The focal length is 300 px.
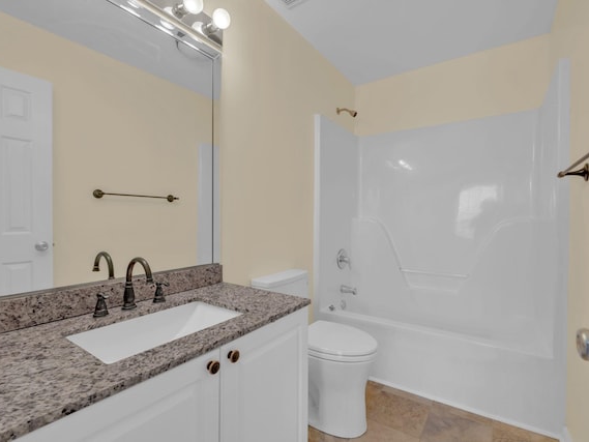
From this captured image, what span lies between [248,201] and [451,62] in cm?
206

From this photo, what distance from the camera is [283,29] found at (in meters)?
1.97

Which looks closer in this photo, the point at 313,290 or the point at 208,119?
the point at 208,119

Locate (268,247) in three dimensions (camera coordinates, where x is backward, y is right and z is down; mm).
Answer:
(-1853, -160, 168)

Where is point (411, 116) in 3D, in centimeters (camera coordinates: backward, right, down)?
(-258, 103, -92)

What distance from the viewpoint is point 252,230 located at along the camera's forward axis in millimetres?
1739

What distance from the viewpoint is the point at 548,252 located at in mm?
1947

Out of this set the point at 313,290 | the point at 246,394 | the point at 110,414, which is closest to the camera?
the point at 110,414

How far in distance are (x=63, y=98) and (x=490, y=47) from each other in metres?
2.71

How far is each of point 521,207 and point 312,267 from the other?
5.33ft

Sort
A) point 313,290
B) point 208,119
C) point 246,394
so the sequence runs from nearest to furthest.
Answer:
point 246,394 → point 208,119 → point 313,290

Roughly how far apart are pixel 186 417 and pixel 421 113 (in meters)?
2.66

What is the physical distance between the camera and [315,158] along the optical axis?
2270 mm

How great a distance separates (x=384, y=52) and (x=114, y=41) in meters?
1.92

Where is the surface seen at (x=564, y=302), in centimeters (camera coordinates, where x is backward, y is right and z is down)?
(-147, 138, 42)

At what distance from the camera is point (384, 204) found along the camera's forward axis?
271 centimetres

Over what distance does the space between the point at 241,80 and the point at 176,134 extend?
1.76ft

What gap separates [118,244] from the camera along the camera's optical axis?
3.83 ft

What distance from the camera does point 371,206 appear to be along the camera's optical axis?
278cm

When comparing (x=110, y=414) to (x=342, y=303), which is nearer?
(x=110, y=414)

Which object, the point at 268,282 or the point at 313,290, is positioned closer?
the point at 268,282

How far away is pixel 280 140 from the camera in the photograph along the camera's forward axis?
1946mm

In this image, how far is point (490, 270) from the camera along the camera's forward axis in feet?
7.34
